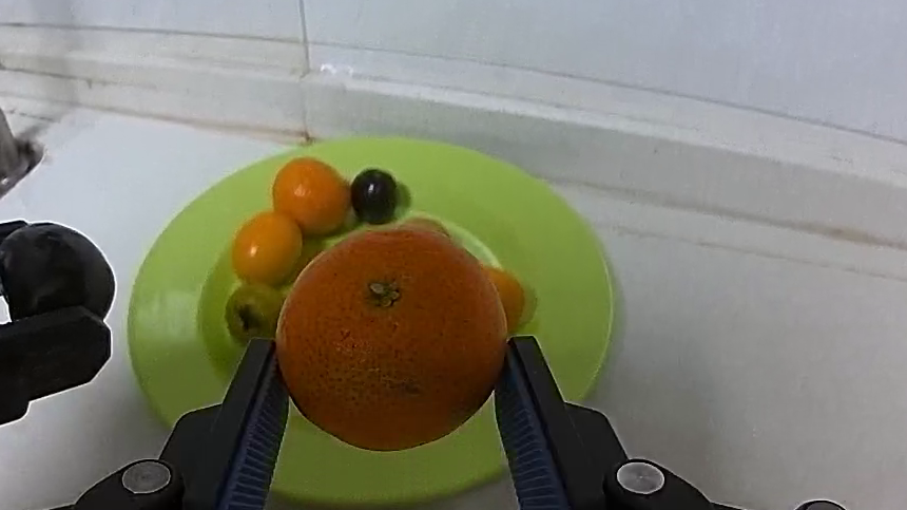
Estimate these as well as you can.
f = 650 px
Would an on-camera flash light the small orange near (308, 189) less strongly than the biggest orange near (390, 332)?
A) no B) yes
B)
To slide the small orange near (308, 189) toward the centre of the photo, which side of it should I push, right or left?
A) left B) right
A)
